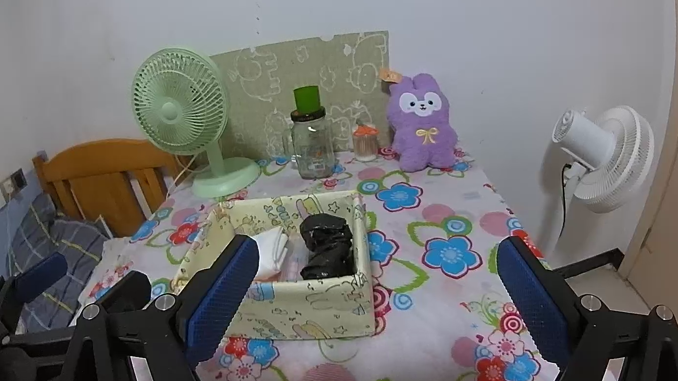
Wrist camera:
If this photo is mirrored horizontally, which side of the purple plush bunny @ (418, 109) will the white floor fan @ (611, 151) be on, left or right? left
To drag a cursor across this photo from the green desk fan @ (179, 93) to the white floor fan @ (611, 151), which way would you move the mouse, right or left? right
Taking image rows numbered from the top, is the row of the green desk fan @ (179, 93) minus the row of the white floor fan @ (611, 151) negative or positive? negative
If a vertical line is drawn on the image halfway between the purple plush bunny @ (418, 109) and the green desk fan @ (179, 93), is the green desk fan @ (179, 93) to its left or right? left
